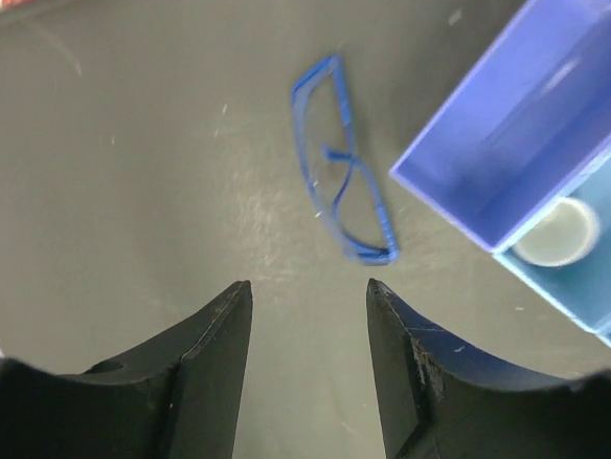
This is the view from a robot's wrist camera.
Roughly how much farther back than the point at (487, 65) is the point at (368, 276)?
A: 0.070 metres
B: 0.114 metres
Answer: A
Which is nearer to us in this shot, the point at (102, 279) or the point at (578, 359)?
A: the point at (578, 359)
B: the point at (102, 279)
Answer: A
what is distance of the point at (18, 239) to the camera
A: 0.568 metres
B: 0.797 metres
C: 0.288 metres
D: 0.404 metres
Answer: D
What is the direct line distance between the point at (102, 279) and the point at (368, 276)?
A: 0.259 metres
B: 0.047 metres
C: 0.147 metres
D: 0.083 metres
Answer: A
